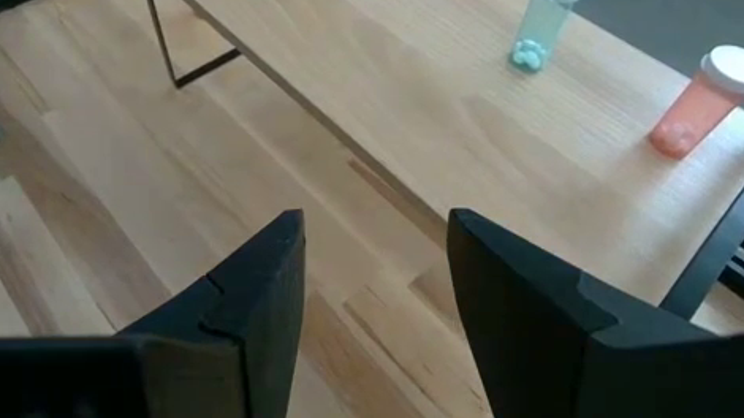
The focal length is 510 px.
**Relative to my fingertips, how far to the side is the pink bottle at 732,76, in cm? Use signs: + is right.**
18

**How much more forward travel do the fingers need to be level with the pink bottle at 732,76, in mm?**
141

